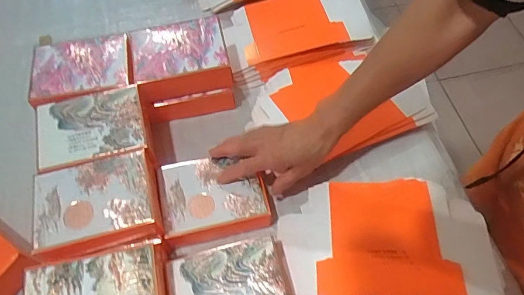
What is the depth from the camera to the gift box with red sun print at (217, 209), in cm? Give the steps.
Edge pixels: (160, 203), (273, 203)
Physical size parallel to the image plane ~ 14.7 cm
Size in the image = 273 - 160 = 113 px
Focal length ~ 400 px
Depth = focal length * physical size / size in the image = 400 * 14.7 / 113 = 52.0 cm
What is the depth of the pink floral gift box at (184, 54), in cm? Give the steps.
Edge pixels: (132, 58), (224, 40)
Physical size parallel to the image plane ~ 13.4 cm
Size in the image = sqrt((224 - 132)**2 + (58 - 40)**2) = 94 px
Depth = focal length * physical size / size in the image = 400 * 13.4 / 94 = 57.0 cm
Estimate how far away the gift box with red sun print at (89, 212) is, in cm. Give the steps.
Edge pixels: (32, 222), (157, 190)
Physical size parallel to the image plane ~ 14.8 cm
Size in the image = sqrt((157 - 32)**2 + (222 - 190)**2) = 129 px
Depth = focal length * physical size / size in the image = 400 * 14.8 / 129 = 45.9 cm
